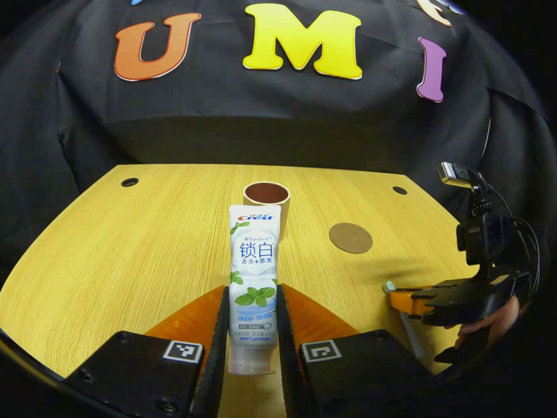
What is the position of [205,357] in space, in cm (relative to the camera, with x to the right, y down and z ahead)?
(-2.7, 6.9, 6.2)

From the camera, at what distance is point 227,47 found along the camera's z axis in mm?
407

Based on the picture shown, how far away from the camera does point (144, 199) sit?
42.2cm

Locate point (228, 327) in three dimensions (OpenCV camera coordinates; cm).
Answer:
(-2.8, 8.1, 10.7)

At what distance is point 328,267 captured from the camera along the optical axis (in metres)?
0.32

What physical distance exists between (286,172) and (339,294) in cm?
42.4

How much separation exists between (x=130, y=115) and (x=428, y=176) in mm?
1101

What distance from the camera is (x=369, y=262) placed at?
0.34 m

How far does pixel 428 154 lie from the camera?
0.65m

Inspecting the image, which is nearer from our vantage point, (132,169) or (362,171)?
(132,169)

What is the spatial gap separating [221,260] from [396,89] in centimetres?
72.0

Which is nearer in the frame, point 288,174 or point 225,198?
point 225,198

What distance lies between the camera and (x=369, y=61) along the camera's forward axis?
442 millimetres

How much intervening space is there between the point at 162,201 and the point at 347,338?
1.523ft

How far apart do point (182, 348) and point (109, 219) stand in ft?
1.39

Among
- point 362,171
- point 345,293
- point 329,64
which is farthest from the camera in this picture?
point 362,171

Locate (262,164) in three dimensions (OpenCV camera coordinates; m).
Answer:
(-0.046, -0.156, 0.638)

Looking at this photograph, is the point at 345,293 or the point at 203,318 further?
the point at 345,293

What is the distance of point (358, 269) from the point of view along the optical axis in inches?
12.71

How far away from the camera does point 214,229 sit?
37.3 cm

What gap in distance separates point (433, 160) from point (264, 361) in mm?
902

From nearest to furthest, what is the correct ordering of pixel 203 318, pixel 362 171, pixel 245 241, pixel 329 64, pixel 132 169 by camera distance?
pixel 203 318, pixel 245 241, pixel 329 64, pixel 132 169, pixel 362 171

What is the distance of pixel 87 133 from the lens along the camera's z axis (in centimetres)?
44.9
